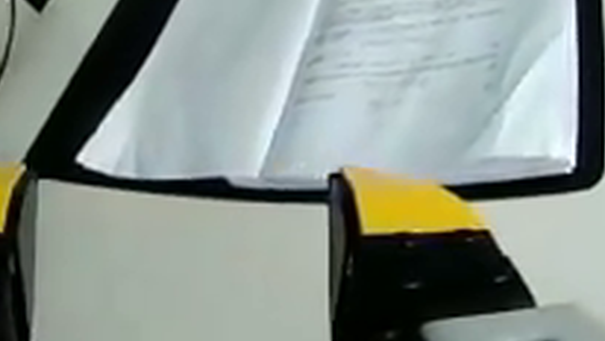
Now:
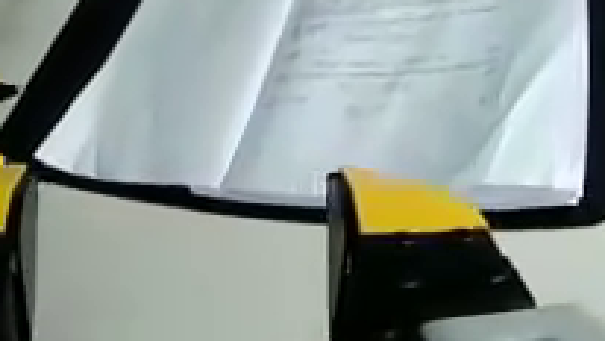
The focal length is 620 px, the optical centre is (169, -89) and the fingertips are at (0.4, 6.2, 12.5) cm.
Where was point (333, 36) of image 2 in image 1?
[355, 41]
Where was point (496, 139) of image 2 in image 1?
[500, 118]
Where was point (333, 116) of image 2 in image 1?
[358, 109]
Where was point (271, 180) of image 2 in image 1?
[305, 168]
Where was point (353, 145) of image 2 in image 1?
[376, 134]
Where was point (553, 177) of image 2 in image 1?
[550, 149]
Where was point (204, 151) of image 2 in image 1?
[240, 146]
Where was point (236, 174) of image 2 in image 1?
[272, 165]
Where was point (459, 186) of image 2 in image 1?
[469, 159]
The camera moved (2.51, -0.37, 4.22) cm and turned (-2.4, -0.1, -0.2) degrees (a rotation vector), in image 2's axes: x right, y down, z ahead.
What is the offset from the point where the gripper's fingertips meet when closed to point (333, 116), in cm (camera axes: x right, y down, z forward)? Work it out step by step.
Match in image 1: (358, 109)
Lens distortion: too large to triangulate
Depth ~ 29.6 cm
Right of the camera ~ 8.3 cm
Down from the camera ~ 10.4 cm
From the fingertips = (right, down, depth) - fingertips = (8.3, 10.4, 29.6) - (0.4, 6.2, 12.5) = (7.9, 4.2, 17.1) cm
Would the fingertips close on that exact spot? no
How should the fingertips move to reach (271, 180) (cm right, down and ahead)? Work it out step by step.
Match in image 1: (305, 168)
Lens distortion: noticeable, but triangulation still works here
Corrected for the turn = (305, 168) rotated by (2.4, 0.1, 0.2) degrees = (303, 139)
Parallax in y = 139 - 180 = -41 px
Pixels from centre = 139 - (-89) = 228 px
Depth = (focal length * move down - pixels from centre * move ahead) / parallax = (620 * (-0.37) - 228 * 4.22) / (-41) = (-229.4 - 962.16) / (-41) = -1191.56 / (-41) = 29.1 cm
Right of the camera ~ 5.2 cm
Down from the camera ~ 13.6 cm
From the fingertips = (right, down, depth) - fingertips = (5.2, 13.6, 29.1) - (0.4, 6.2, 12.5) = (4.8, 7.4, 16.6) cm
Would the fingertips close on that exact spot? no
